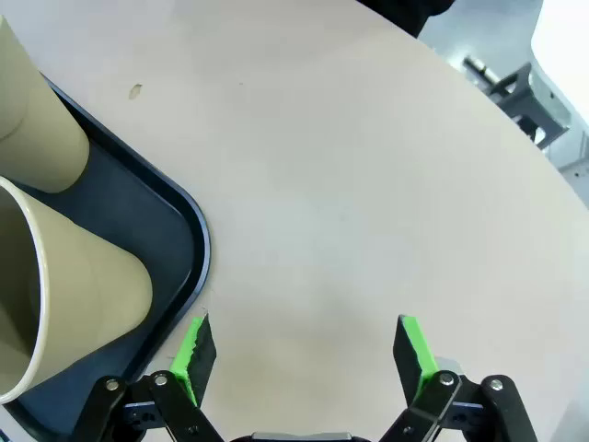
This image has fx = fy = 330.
The Euclidean distance from the black tray seen at (197, 242) to the table seen at (368, 184) measures 145 millimeters.
The Euclidean distance from pixel (54, 364) to pixel (395, 298) measures 237 millimeters.
The Euclidean distance from pixel (368, 366) to pixel (93, 73) measures 366 millimeters.
